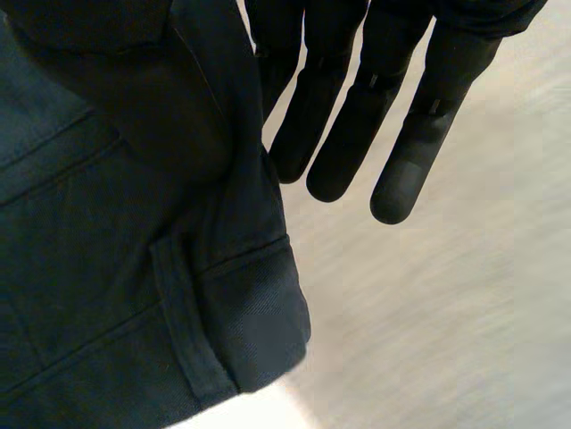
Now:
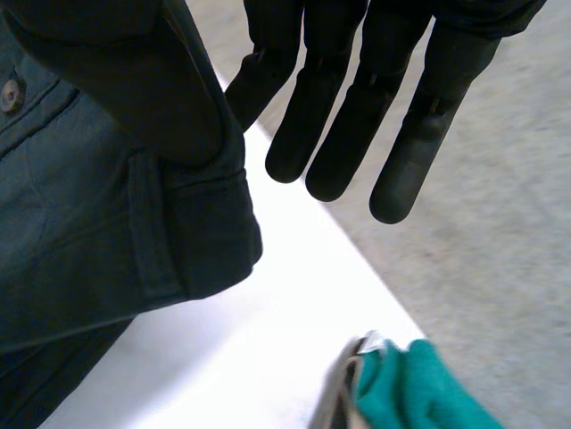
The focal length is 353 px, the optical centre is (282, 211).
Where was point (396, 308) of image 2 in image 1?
[282, 417]
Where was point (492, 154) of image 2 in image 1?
[375, 243]
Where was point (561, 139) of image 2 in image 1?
[434, 233]
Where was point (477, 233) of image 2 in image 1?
[364, 327]
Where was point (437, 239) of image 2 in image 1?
[325, 333]
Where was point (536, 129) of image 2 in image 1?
[412, 221]
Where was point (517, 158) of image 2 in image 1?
[397, 249]
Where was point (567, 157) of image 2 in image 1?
[440, 250]
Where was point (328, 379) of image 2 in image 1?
out of view
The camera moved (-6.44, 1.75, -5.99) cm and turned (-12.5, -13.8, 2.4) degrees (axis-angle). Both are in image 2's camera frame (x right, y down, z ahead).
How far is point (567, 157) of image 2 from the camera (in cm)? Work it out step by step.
Same point in image 1: (440, 250)
Lens distortion: small
With the camera's turn undone = (440, 250) rotated by (12.5, 13.8, -2.4) degrees = (558, 163)
Parallax in x = 558 - 567 = -9 px, too small to triangulate
Depth by eye ≈ 51.8 cm
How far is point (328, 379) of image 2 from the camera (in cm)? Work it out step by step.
Same point in image 1: out of view, so can't triangulate
Depth by eye ≈ 42.5 cm
